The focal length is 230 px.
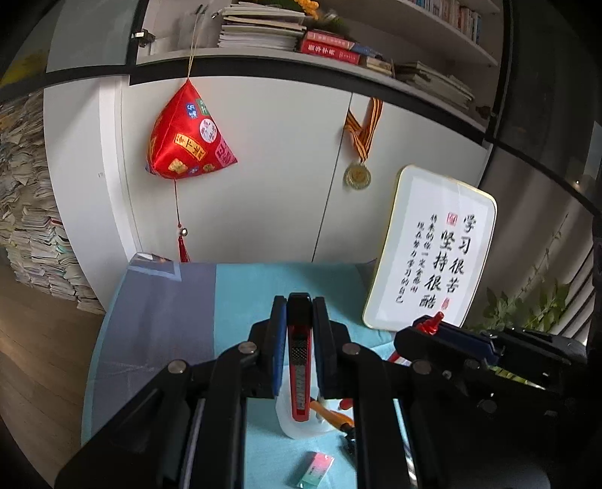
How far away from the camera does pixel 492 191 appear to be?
0.59 meters

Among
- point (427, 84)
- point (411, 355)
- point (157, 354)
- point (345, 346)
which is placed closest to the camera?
point (345, 346)

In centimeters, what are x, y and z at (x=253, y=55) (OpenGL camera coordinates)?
(-9.8, 38.4, -34.1)

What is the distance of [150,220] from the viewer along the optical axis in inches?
19.93

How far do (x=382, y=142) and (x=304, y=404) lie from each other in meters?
0.54

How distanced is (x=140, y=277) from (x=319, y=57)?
0.54 meters

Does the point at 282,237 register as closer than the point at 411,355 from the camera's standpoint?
No

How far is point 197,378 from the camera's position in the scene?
0.06 m

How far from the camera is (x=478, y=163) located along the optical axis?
1.810 ft

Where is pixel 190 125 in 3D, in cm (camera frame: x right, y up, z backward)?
(-18.7, 20.2, -31.5)

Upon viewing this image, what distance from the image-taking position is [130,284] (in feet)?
0.95

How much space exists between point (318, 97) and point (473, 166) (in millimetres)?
539

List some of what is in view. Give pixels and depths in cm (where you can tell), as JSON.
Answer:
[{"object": "orange pen", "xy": [331, 413], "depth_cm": 13.5}, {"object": "translucent white cup", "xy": [301, 425]}, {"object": "red utility knife", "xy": [300, 361], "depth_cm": 11.8}, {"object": "medal", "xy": [357, 175], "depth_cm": 52.5}, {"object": "red pouch", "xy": [188, 139], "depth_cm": 31.2}, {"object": "framed calligraphy board", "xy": [432, 252], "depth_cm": 28.9}]

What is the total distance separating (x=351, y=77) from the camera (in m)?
0.40

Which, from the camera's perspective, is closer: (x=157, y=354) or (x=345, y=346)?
(x=345, y=346)

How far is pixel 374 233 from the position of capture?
2.175ft

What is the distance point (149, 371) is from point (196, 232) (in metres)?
0.41

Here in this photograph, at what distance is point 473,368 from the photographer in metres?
0.07
